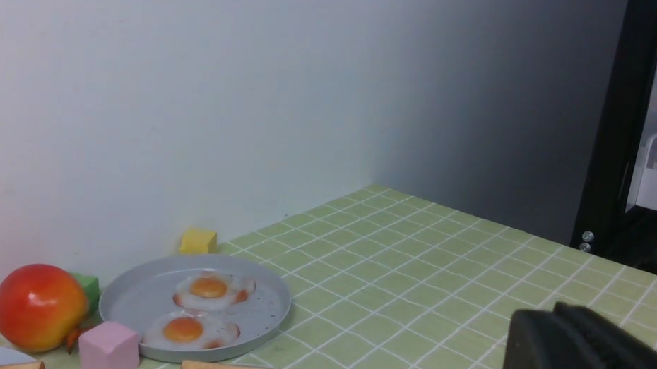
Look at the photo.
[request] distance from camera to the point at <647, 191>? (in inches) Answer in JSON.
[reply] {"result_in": 34.9}
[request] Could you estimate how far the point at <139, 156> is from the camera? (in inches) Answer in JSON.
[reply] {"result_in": 26.5}
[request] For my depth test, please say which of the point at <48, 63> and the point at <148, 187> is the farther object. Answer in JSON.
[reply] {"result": "point at <148, 187>"}
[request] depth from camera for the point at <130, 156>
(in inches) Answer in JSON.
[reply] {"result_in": 26.2}
